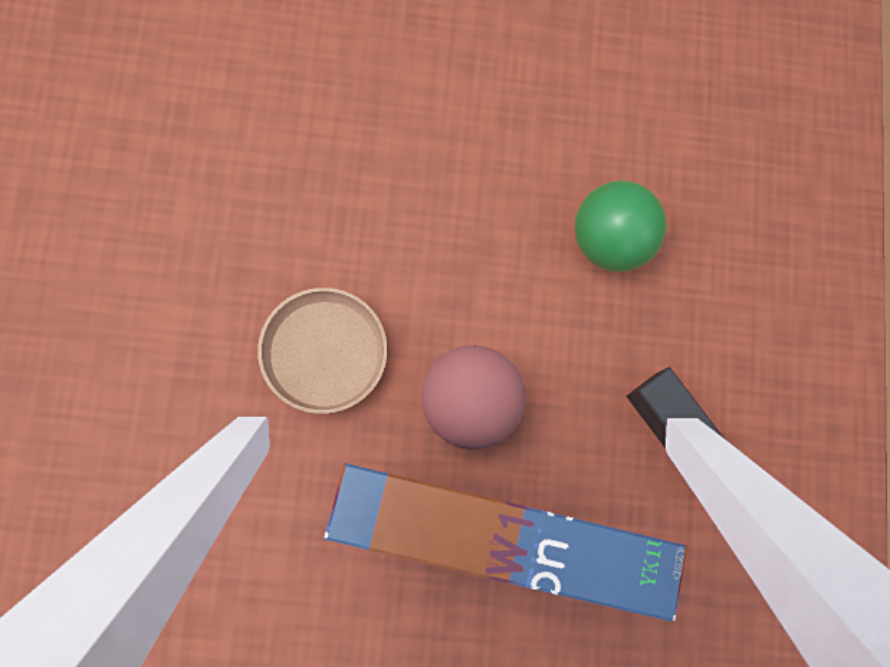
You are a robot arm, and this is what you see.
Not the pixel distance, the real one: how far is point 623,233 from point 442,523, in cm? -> Around 16.8 cm
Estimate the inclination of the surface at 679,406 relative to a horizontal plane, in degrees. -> Around 0 degrees
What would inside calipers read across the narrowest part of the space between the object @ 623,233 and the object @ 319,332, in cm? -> Around 9.3 cm
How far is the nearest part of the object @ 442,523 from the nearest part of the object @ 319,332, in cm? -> Around 2.8 cm
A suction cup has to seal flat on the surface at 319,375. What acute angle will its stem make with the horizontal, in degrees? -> Around 90 degrees
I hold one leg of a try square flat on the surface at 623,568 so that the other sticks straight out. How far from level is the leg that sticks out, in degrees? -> Around 90 degrees
